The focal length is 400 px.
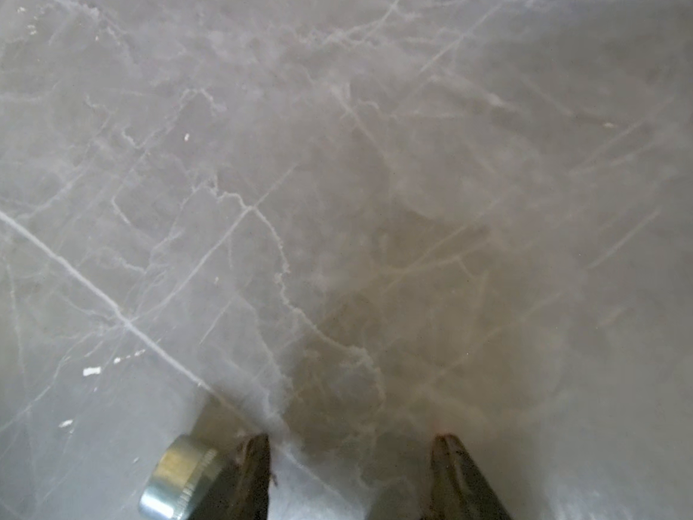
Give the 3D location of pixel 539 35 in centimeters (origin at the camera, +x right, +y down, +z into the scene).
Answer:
(4.6, -5.0, 9.4)

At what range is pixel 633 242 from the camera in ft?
0.303

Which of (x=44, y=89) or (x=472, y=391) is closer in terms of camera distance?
(x=472, y=391)

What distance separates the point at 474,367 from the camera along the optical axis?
0.100 m

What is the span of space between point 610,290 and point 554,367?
0.067 ft

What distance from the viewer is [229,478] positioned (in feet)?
0.268

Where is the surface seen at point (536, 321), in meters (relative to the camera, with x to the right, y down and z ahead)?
(0.044, 0.013, 0.097)

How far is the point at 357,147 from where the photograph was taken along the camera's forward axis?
0.340 ft

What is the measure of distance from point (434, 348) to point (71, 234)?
0.366 feet

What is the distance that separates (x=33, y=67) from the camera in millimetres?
123

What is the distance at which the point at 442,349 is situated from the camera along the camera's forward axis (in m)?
0.101

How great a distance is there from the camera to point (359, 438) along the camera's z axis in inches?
4.16

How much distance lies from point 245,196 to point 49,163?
68 millimetres

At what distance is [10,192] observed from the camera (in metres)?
0.126

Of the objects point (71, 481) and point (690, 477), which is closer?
point (690, 477)

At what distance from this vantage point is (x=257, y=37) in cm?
10.8

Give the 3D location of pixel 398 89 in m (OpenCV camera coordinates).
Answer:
(0.013, -0.041, 0.101)

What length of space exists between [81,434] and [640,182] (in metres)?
0.162

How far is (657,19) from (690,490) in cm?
9.7

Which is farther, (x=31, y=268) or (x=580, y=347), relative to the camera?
(x=31, y=268)

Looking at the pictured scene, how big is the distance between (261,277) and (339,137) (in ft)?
0.134
